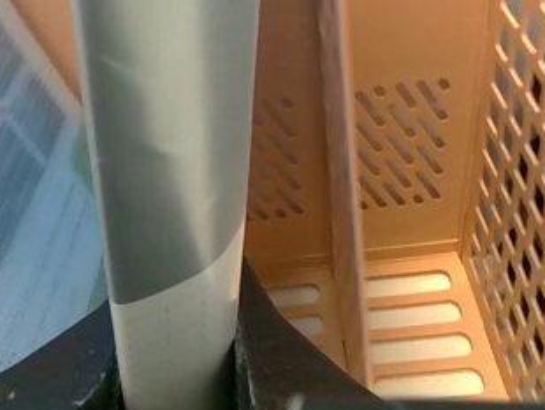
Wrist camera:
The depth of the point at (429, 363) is 38.4 centimetres.
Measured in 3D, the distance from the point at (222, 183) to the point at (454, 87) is 29.7 centimetres.
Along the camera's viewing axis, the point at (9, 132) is 27.4 centimetres out.
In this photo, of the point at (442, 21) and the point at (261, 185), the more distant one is the point at (261, 185).
